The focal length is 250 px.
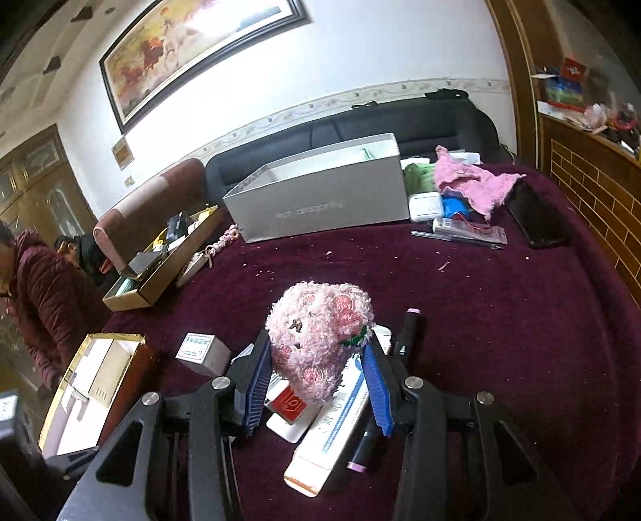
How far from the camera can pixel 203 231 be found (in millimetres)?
481

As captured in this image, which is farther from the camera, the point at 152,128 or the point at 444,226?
the point at 152,128

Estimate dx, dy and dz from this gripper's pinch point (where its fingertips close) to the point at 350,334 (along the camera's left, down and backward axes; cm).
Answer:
(-1.3, -0.9, 2.6)

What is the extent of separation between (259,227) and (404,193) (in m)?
0.24

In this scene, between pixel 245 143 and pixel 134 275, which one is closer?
pixel 134 275

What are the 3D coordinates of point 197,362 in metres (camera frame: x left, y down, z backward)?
(0.119, 0.091, -0.208)

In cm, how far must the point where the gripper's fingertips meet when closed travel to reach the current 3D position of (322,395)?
3.6

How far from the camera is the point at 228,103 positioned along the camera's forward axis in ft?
4.44

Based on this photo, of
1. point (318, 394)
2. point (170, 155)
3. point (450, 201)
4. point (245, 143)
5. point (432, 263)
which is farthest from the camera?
point (170, 155)

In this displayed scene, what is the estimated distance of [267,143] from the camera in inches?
53.13

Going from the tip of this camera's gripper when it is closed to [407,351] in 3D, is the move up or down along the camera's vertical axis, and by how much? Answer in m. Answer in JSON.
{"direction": "down", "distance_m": 0.029}

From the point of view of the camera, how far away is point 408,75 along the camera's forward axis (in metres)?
1.06

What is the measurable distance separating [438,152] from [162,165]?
2.24 metres

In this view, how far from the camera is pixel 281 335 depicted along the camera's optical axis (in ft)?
0.35

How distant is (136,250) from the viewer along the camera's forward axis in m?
1.15

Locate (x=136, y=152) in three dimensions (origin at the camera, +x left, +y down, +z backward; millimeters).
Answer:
(1734, -1122, -1663)

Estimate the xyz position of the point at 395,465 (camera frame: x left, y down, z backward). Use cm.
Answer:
(-5.3, 13.5, -12.4)

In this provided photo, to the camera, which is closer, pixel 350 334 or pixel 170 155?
pixel 350 334

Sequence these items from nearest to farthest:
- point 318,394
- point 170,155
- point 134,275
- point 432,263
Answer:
point 318,394, point 432,263, point 134,275, point 170,155

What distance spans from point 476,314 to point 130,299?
1.632 ft

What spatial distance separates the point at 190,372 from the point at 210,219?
36.4cm

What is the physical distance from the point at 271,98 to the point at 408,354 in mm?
1696

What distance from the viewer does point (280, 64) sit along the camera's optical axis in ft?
3.74

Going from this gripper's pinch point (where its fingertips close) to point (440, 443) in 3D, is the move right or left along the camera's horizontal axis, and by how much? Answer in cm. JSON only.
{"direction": "right", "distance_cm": 3.2}

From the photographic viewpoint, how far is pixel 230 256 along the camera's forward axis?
0.42 metres

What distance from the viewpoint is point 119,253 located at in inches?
40.77

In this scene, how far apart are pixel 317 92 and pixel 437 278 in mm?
1517
